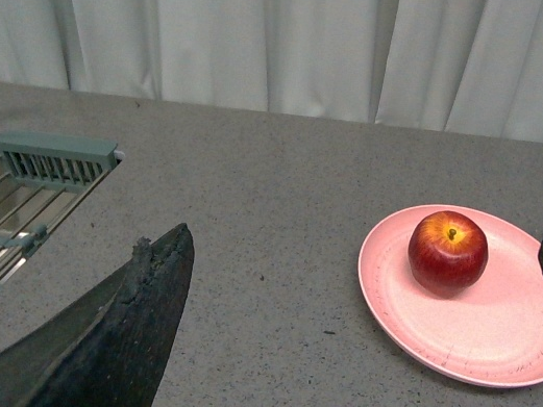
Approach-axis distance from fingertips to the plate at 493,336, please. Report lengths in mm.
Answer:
183mm in the pointing direction.
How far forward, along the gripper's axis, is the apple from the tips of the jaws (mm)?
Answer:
It's 223mm.
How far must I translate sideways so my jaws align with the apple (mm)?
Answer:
Close to 110mm right.
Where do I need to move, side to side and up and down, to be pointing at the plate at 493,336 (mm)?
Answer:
Move the gripper 153mm right and 278mm down.
